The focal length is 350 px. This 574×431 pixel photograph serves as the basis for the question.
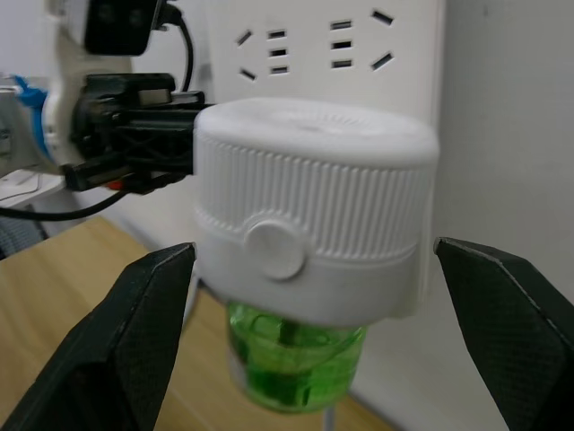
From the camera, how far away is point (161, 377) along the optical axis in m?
0.075

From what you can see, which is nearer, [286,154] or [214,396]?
[286,154]

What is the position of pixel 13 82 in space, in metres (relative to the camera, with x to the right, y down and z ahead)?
(-0.147, -0.070, 0.184)

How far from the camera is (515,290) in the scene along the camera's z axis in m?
0.068

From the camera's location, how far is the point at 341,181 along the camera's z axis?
0.068 metres

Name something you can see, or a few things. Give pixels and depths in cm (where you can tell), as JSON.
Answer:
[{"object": "green liquid bottle", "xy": [295, 360]}, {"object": "mosquito repellent heater", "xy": [309, 216], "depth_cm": 7.1}]

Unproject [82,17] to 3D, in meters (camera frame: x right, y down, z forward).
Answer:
(-0.088, -0.084, 0.148)

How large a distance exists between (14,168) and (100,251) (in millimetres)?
357

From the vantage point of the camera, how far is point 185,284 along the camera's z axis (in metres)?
0.087

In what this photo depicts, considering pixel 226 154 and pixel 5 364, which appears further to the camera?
pixel 5 364

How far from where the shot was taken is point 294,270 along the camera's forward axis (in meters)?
0.075

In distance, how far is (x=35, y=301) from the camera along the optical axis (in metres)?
0.453

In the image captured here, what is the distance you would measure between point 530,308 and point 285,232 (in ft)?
0.159

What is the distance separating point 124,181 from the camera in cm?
16.0

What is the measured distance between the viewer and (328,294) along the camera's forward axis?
0.253 feet

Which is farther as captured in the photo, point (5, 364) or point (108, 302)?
point (5, 364)

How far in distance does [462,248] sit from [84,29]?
0.560 feet
